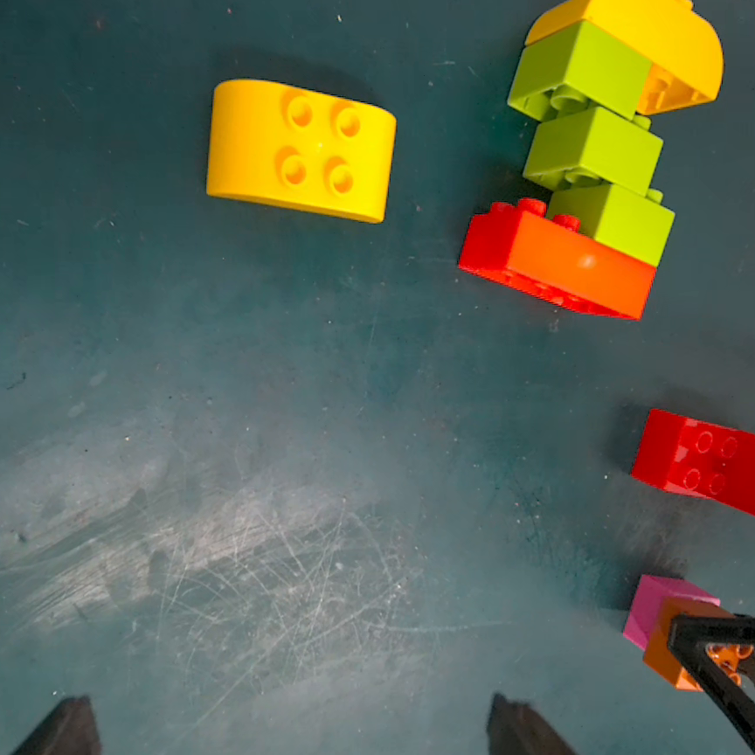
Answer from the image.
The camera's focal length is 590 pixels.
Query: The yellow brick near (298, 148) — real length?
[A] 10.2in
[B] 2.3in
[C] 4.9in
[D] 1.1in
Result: [B] 2.3in
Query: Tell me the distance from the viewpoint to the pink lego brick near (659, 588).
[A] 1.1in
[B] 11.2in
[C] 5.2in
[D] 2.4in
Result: [B] 11.2in
